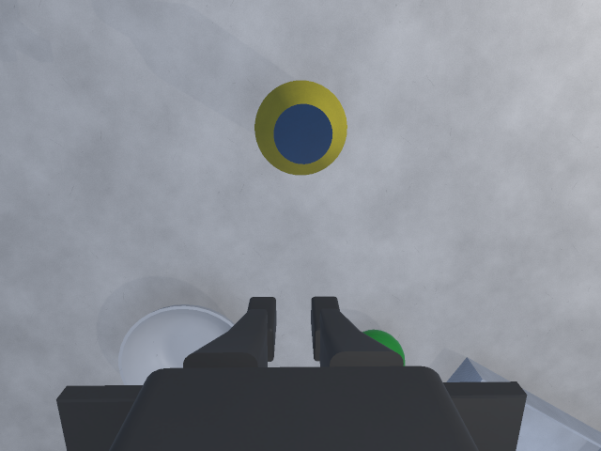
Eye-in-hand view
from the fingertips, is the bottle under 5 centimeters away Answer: No.
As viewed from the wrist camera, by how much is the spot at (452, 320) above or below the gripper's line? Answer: 13.6 centimeters down.
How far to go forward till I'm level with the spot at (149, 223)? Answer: Approximately 22.3 centimeters.
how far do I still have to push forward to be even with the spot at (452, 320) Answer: Approximately 22.2 centimeters.
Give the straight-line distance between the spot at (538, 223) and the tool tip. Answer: Approximately 32.7 centimeters.
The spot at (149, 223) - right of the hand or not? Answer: No.
